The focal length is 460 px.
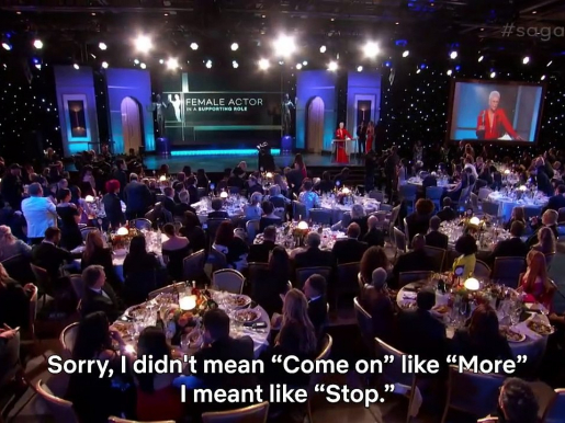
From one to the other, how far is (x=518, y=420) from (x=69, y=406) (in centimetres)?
281

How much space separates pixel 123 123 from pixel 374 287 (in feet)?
57.5

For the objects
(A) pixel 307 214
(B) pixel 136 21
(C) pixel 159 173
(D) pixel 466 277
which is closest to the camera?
(D) pixel 466 277

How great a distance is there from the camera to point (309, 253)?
583 cm

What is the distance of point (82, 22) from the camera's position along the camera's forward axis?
1212 centimetres

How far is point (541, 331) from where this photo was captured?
4201mm

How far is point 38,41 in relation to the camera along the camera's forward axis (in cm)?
1194

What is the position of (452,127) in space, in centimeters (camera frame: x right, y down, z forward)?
(656, -324, 1759)

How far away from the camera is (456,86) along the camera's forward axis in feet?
56.1

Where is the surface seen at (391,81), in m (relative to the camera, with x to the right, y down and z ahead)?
(3.95, -4.73, 16.60)

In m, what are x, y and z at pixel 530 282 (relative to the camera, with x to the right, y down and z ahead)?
(2.68, 0.77, 4.92)

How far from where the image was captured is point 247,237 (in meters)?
7.88

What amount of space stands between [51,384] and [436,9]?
10912 mm

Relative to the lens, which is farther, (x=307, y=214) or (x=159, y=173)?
(x=159, y=173)

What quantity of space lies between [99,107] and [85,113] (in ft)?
2.18

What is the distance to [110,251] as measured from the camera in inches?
231

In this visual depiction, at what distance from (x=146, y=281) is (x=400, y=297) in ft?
9.42

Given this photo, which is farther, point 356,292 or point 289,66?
point 289,66

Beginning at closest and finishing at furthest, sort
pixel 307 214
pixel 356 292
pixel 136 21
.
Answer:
pixel 356 292
pixel 307 214
pixel 136 21

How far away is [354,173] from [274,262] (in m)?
11.3

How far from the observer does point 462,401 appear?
3.68m

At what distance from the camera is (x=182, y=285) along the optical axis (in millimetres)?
4957

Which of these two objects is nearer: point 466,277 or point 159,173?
point 466,277
